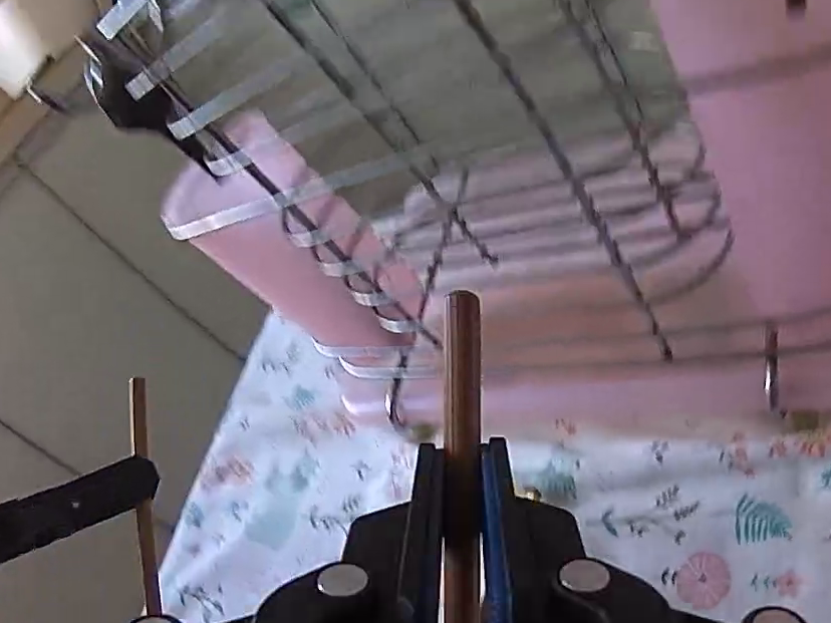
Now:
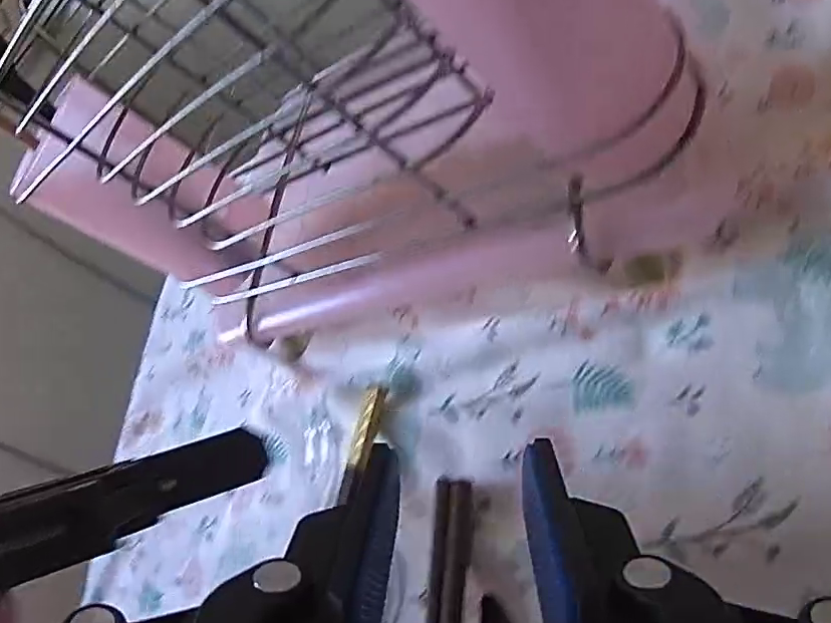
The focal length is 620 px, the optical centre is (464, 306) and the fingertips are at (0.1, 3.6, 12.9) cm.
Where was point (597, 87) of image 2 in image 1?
out of view
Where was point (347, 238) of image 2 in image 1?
[529, 345]
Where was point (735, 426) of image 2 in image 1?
out of view
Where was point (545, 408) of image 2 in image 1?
[707, 534]
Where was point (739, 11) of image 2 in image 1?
out of view
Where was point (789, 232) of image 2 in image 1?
out of view
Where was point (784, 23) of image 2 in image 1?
out of view
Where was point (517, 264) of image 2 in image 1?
[698, 397]
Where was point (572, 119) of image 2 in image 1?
[804, 286]
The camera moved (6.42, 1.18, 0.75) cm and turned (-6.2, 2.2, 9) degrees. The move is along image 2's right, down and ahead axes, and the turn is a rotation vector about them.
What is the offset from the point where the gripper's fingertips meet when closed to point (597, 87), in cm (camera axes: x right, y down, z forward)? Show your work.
Same point in image 1: out of view, so can't triangulate
Estimated depth: about 15.3 cm
Right of the camera: about 3.5 cm
Down from the camera: about -5.8 cm
Offset = (right, down, depth) - fingertips = (3.5, -5.8, 15.3) - (0.1, 3.6, 12.9) = (3.4, -9.4, 2.4) cm
Between the fingers? no
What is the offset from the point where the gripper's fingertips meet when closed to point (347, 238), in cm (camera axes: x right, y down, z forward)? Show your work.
Same point in image 1: (529, 345)
Lens distortion: small
Corrected for the turn = (529, 345) rotated by (6.2, -2.2, -9) degrees = (505, 269)
Parallax in x = 505 - 347 = 158 px
Pixels from centre = 505 - 464 = 41 px
Depth = (focal length * move right - pixels from centre * move ahead) / parallax = (620 * 6.42 - 41 * 0.75) / 158 = (3980.4 - 30.75) / 158 = 3949.65 / 158 = 25.0 cm
Right of the camera = (x - centre x) * depth / focal length = (347 - 464) * 25.0 / 620 = -4.7 cm
Down from the camera = (y - centre y) * depth / focal length = (238 - 306) * 25.0 / 620 = -2.7 cm
Offset = (right, down, depth) - fingertips = (-4.7, -2.7, 25.0) - (0.1, 3.6, 12.9) = (-4.8, -6.3, 12.1) cm
Between the fingers? no
